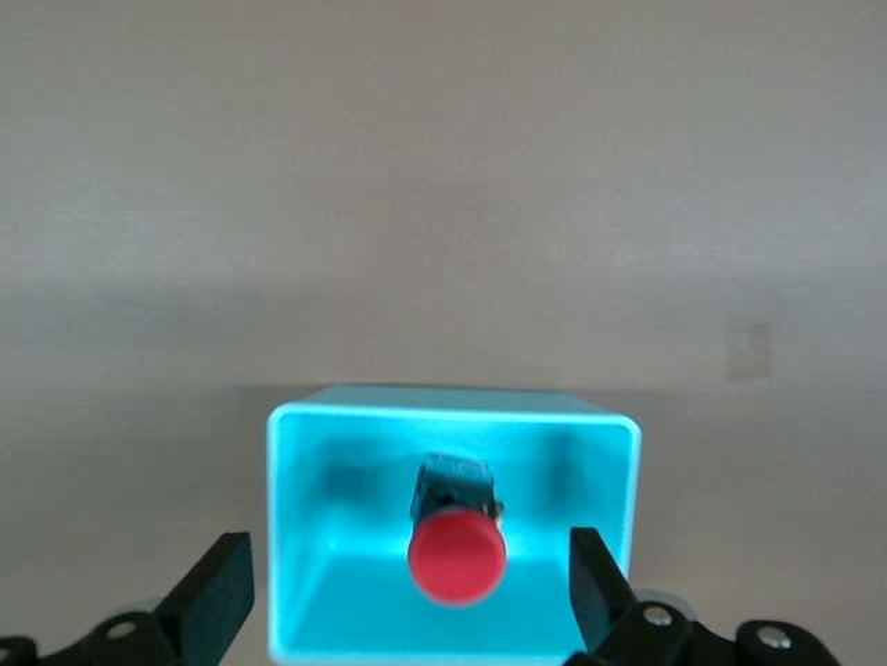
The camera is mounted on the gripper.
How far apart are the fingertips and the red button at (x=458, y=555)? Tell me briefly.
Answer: Approximately 5 centimeters.
